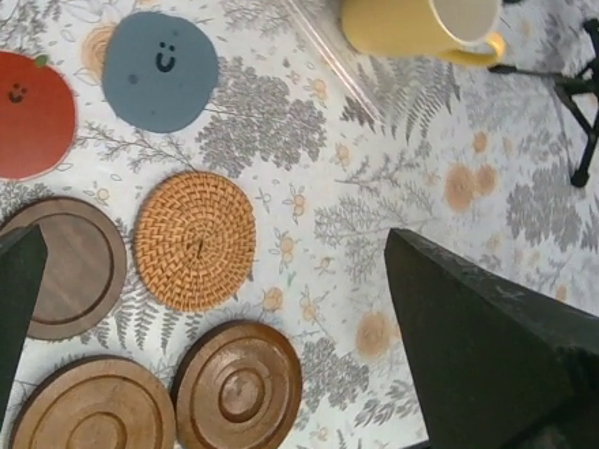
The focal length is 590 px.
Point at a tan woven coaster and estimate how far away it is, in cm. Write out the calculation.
Position in the image: (195, 240)
Edge pixels: (195, 172), (195, 310)
Span in pixels = 310 − 172 = 138 px
True span ≈ 9.9 cm
Depth = focal length × true span / span in pixels = 590 × 9.9 / 138 = 42.3 cm
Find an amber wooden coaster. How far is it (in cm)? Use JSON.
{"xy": [240, 372], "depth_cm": 43.5}
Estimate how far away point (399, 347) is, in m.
0.527
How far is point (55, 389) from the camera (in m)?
0.361
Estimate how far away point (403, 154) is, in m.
0.531
